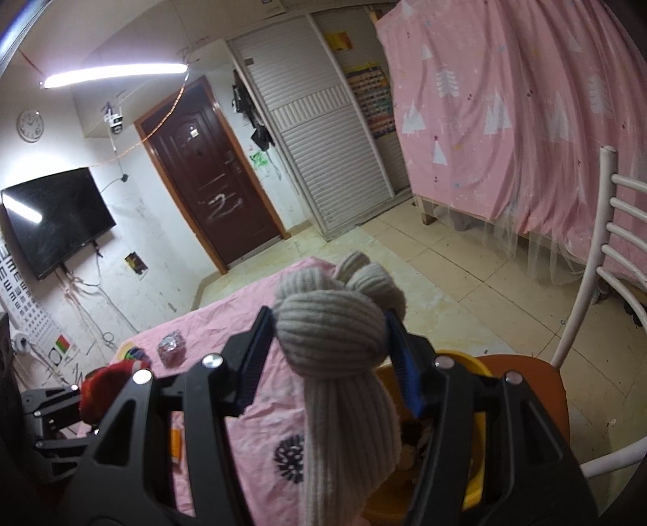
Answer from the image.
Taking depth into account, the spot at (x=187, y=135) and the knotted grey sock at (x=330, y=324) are 2.78m apart.
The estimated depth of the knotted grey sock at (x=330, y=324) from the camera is 0.09m.
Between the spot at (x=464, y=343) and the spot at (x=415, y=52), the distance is 1.53m.
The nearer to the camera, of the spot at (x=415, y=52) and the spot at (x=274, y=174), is the spot at (x=415, y=52).
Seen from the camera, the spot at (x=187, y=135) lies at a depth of 2.08m.
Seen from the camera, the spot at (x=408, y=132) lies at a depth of 1.41m.
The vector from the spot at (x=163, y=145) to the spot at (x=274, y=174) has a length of 1.30m.
